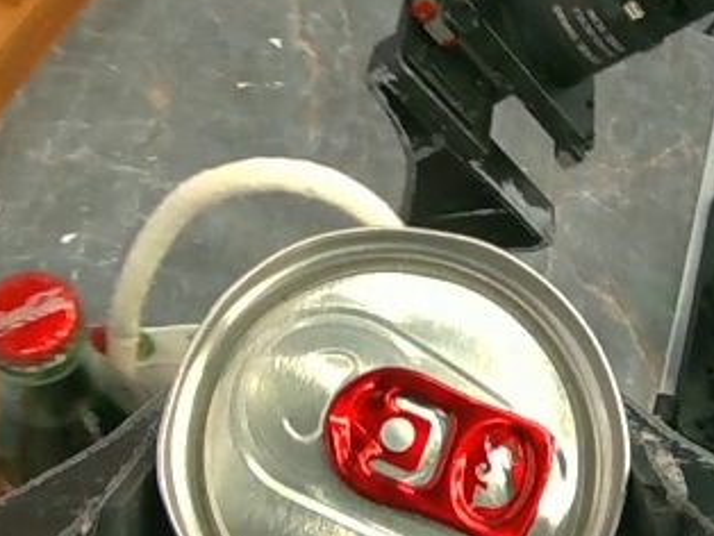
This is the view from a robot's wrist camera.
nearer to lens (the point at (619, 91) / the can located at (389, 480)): The can located at (389, 480).
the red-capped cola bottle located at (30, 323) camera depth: 9.6 in.
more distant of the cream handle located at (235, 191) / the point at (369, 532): The cream handle located at (235, 191).
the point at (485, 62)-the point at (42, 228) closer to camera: The point at (485, 62).
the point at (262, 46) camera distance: 24.7 in.
